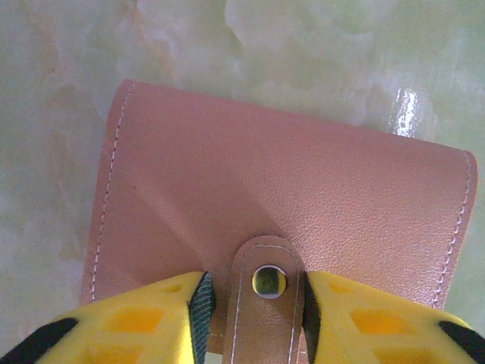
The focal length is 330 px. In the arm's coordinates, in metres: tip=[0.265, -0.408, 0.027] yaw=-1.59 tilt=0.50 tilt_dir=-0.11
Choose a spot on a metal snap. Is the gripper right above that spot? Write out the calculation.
Metal snap: pixel (270, 281)
Spot straight below the gripper: (255, 266)
Offset right in the picture ≈ 0.003 m
Offset up in the picture ≈ -0.001 m
Picture right, in the arm's axes = (cos(yaw), sin(yaw)) = (cos(-1.59), sin(-1.59)) = (-0.019, -1.000)
Picture up, in the arm's axes = (-sin(yaw), cos(yaw)) = (1.000, -0.019)
Move = offset right × picture right + offset up × picture up = 0.003 × (-0.019, -1.000) + (-0.001) × (1.000, -0.019) = (-0.001, -0.003) m
New position = tip + move = (0.265, -0.408) + (-0.001, -0.003) = (0.264, -0.411) m
Distance to move = √((-0.001)² + (-0.003)²) = 0.003 m
Lined up (within 0.02 m)? 0.003 < 0.02, so yes
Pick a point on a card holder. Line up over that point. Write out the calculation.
Card holder: pixel (285, 190)
Spot straight below the gripper: (255, 266)
Offset right in the picture ≈ 0.008 m
Offset up in the picture ≈ 0.022 m
Picture right, in the arm's axes = (cos(yaw), sin(yaw)) = (cos(-1.59), sin(-1.59)) = (-0.019, -1.000)
Picture up, in the arm's axes = (-sin(yaw), cos(yaw)) = (1.000, -0.019)
Move = offset right × picture right + offset up × picture up = 0.008 × (-0.019, -1.000) + 0.022 × (1.000, -0.019) = (0.022, -0.008) m
New position = tip + move = (0.265, -0.408) + (0.022, -0.008) = (0.287, -0.416) m
Distance to move = √(0.022² + (-0.008)²) = 0.023 m
Already lined up (within 0.02 m)? 0.023 ≥ 0.02, so no
